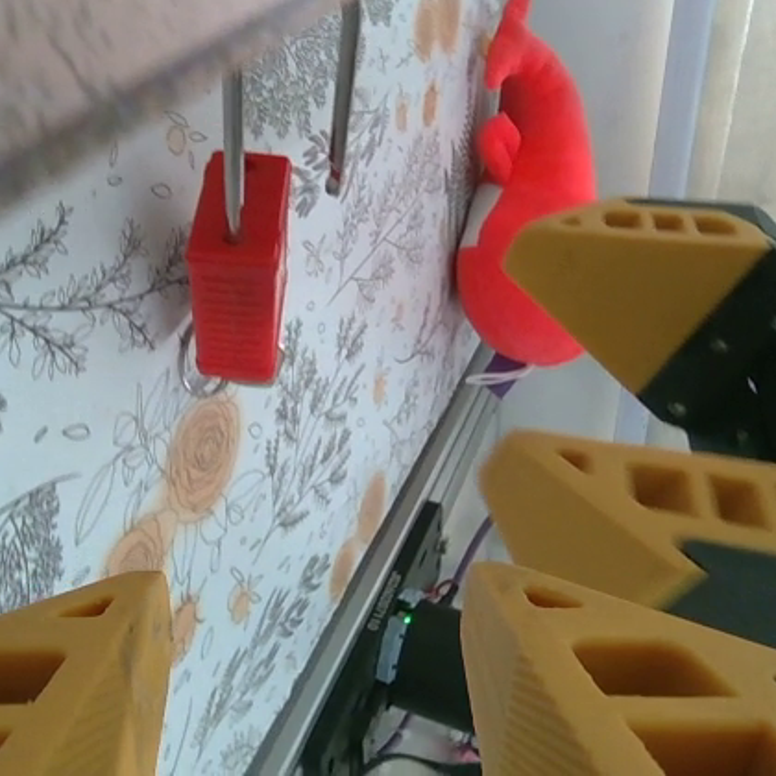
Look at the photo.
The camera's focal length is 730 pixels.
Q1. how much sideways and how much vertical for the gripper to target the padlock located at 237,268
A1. 0.7 inches to the left and 0.6 inches up

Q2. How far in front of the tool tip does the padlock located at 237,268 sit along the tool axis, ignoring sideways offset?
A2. 3.3 inches

